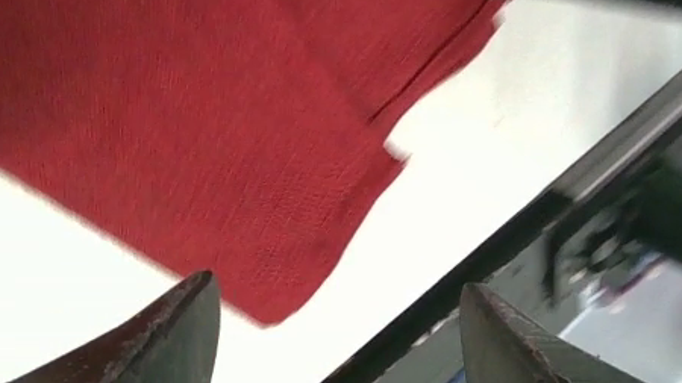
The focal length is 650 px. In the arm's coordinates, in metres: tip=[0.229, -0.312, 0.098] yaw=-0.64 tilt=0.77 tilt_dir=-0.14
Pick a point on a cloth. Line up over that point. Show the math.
Cloth: at (165, 23)
Going straight down, the gripper lands at: (165, 171)
Offset right in the image ≈ 0.007 m
Offset up in the image ≈ 0.045 m
Image right, in the arm's axes = (cos(yaw), sin(yaw)) = (cos(-0.64), sin(-0.64)) = (0.802, -0.597)
Image up, in the arm's axes = (-sin(yaw), cos(yaw)) = (0.597, 0.802)
Move = offset right * image right + offset up * image up = 0.007 * (0.802, -0.597) + 0.045 * (0.597, 0.802) = (0.032, 0.032) m
New position = tip + move = (0.229, -0.312) + (0.032, 0.032) = (0.261, -0.280) m
Length of the move = sqrt(0.032^2 + 0.032^2) = 0.045 m
Lined up before moving (within 0.02 m)? 0.045 >= 0.02, so no
